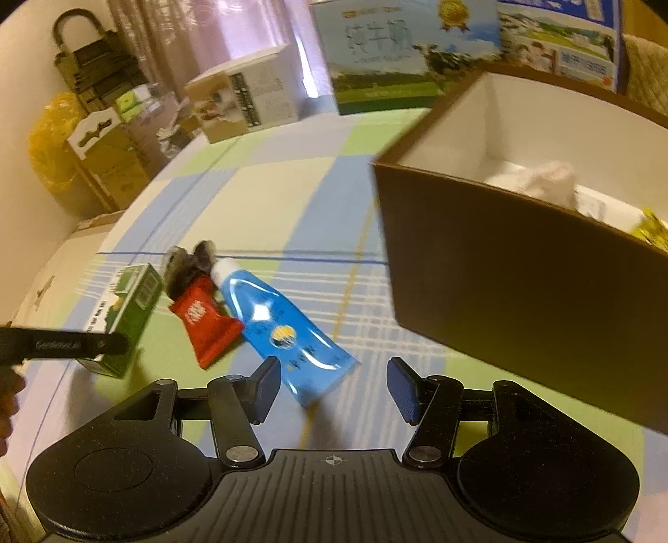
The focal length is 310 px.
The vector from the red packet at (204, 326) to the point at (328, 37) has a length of 0.43 m.
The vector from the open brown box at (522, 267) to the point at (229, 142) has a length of 0.53 m.
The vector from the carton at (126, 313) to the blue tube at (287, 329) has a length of 0.16 m.
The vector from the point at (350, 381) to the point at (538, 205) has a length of 0.15 m.
